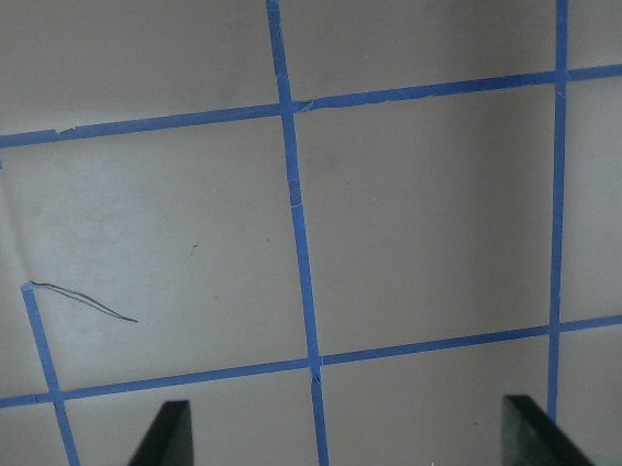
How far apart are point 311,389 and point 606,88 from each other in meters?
0.386

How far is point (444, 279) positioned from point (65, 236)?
345 mm

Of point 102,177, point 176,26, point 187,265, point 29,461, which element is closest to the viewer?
point 176,26

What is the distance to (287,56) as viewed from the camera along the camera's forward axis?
0.418m

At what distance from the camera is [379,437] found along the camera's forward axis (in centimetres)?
52.9

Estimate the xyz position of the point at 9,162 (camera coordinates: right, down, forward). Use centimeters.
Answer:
(-25.2, -5.9, 42.2)

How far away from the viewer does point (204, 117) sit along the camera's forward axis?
42.6 centimetres

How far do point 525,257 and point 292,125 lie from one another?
252mm

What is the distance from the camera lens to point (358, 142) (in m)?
0.443

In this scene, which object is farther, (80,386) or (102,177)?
(80,386)

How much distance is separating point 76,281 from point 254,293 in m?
0.159

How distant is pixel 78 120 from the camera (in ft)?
1.371

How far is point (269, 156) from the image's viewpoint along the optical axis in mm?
439

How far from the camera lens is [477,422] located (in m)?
0.534

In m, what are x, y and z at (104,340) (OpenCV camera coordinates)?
(-0.191, 0.099, 0.474)

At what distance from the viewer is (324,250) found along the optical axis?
467 mm

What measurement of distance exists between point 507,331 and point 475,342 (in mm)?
33

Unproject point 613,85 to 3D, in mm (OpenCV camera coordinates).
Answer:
(265, -130, 447)

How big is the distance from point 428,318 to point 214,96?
0.284 meters

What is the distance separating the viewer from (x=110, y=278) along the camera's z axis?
45.8 cm

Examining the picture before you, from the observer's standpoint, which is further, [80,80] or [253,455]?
[253,455]

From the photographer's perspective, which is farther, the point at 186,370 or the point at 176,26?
the point at 186,370

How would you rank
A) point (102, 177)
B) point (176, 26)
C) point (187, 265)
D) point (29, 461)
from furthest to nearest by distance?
point (29, 461), point (187, 265), point (102, 177), point (176, 26)
